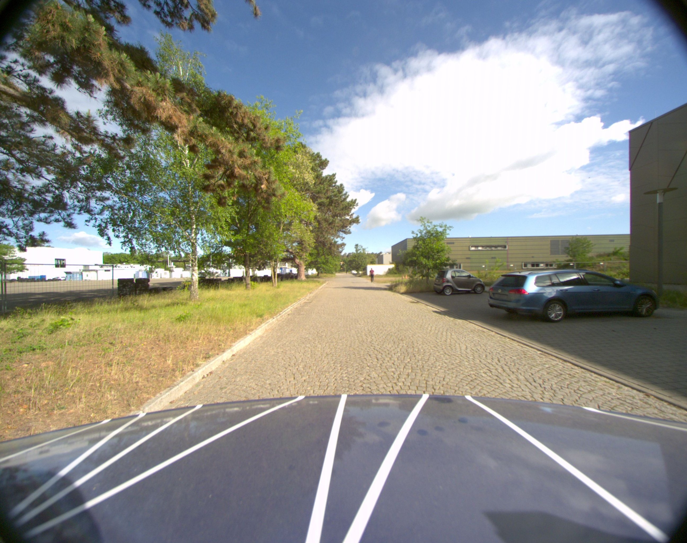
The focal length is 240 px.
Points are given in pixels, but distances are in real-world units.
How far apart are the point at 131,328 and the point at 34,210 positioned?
597 cm

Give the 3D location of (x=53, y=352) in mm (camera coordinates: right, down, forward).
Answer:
(-5054, 1352, 4181)

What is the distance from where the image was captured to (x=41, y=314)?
7.48 meters

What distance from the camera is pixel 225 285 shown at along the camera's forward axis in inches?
774

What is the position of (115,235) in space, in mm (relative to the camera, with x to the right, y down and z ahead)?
(-8265, -1393, 8689)

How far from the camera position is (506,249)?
6940cm

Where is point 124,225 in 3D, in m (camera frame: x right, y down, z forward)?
(-8.33, -1.82, 9.11)

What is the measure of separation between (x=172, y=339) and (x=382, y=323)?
5.40m

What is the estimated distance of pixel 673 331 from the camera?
5.91m

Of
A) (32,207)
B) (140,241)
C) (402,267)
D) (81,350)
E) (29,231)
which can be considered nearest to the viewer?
(81,350)

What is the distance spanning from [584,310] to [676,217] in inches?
569

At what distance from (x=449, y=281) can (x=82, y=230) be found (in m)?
16.4

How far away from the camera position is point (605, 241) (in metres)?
69.5

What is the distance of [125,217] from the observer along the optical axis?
9570 mm

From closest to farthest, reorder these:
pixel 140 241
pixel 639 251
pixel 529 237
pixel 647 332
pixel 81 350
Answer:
pixel 81 350 < pixel 647 332 < pixel 140 241 < pixel 639 251 < pixel 529 237

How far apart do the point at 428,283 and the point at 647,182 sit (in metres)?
14.3

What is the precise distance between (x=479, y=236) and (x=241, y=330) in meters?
76.5

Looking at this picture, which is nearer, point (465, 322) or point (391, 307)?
point (465, 322)

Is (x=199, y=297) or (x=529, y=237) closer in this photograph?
(x=199, y=297)

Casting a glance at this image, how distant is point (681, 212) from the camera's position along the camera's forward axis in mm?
13388

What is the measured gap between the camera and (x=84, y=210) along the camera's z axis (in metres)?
7.25

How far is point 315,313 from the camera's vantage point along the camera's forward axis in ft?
31.9
